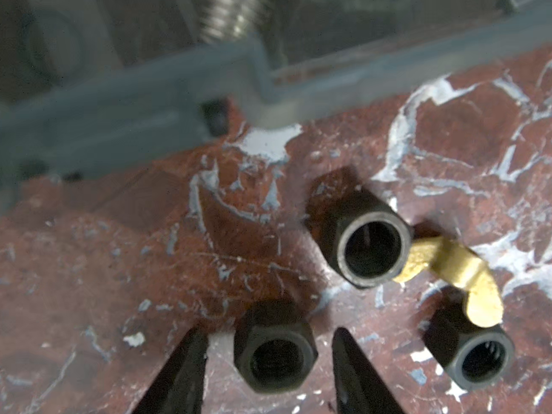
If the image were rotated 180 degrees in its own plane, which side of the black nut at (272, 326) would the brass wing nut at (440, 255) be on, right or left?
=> Left.
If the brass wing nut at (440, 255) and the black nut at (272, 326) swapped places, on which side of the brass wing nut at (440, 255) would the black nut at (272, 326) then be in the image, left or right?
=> Right.
